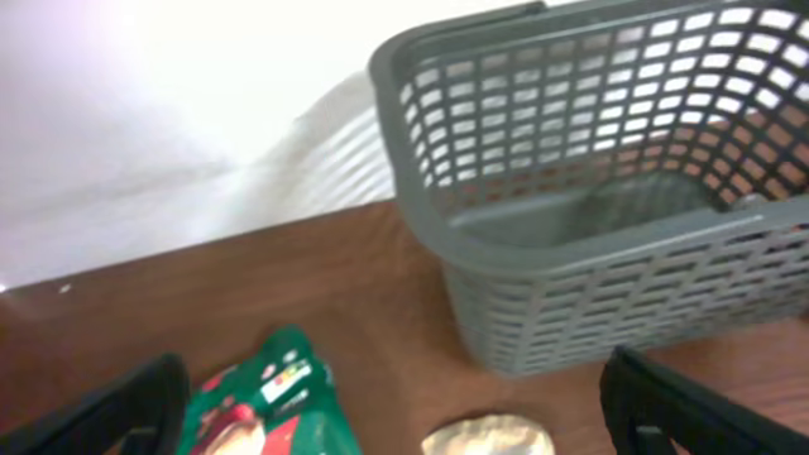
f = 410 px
The lateral offset of the green packet from the gripper fingertips is 5 in to the left.
Looking through the wrist camera, the vertical separation between the gripper's forward line and the green packet is 10 in down.
